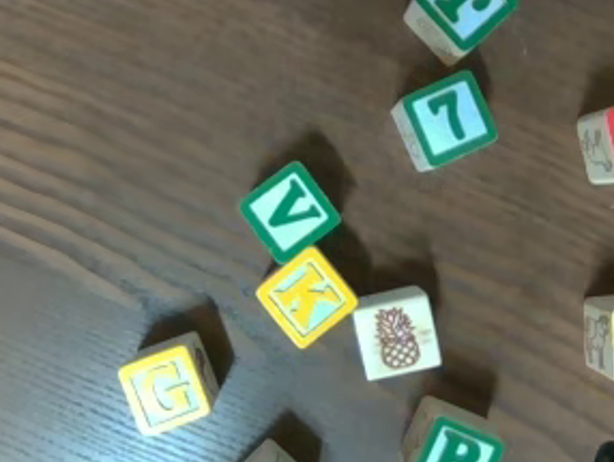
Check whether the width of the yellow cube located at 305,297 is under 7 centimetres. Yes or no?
Yes.

